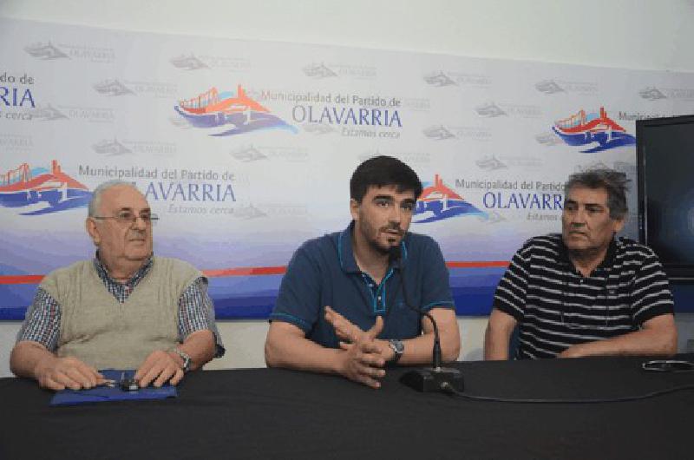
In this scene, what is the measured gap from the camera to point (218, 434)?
103 centimetres

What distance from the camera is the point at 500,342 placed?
2.29m

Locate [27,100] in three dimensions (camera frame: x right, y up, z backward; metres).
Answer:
(-1.35, 0.55, -2.59)

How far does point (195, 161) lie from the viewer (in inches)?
109

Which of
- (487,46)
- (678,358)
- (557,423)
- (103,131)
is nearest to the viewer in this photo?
(557,423)

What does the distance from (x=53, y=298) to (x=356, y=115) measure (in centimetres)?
160

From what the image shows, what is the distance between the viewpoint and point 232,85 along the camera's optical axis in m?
2.81

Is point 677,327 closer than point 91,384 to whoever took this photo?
No

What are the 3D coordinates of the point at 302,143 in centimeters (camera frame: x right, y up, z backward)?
(-21, 40, -287)

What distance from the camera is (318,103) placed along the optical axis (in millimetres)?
2889

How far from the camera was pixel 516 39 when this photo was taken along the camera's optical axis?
319 centimetres

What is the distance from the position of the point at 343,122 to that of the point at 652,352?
1.64 metres

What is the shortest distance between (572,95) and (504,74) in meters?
0.39

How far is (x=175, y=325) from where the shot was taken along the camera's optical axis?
78.4 inches

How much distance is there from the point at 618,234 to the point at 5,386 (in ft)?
9.29

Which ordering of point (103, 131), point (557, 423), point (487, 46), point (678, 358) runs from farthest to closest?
1. point (487, 46)
2. point (103, 131)
3. point (678, 358)
4. point (557, 423)

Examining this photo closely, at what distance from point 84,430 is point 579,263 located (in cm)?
187

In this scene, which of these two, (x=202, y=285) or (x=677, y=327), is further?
(x=677, y=327)

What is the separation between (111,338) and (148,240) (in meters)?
0.33

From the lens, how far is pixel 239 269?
281 cm

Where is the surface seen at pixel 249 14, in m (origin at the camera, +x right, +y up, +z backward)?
(-0.45, 1.00, -2.85)

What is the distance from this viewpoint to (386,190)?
1.90 m

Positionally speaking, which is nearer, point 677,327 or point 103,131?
point 103,131
